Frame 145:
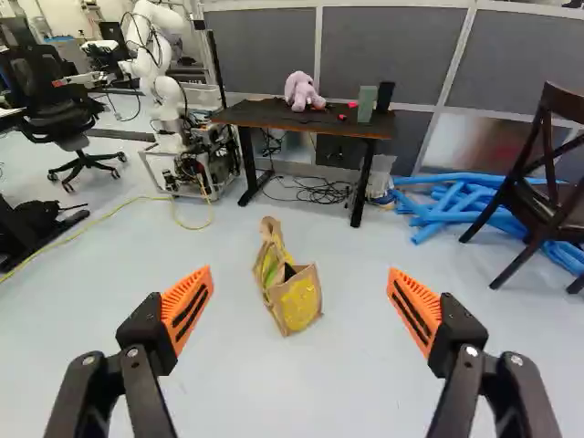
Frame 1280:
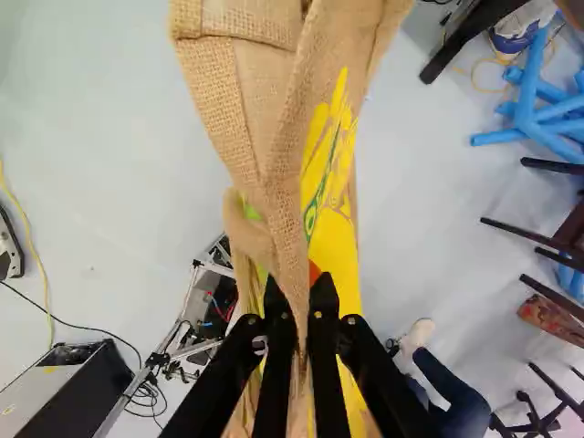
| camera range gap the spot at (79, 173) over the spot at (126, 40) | 0.18 meters. |
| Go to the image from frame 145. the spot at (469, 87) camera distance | 1.36 meters. |
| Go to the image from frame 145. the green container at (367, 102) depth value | 1.17 meters. |
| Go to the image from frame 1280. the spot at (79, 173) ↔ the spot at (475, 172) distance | 2.12 meters. |
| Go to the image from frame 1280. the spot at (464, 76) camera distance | 1.01 meters. |
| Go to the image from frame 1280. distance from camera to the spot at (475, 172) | 1.15 meters. |
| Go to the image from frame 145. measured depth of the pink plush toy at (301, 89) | 1.39 meters. |
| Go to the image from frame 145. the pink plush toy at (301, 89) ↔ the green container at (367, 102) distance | 0.47 meters. |
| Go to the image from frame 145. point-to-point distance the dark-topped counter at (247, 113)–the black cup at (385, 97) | 0.85 meters. |
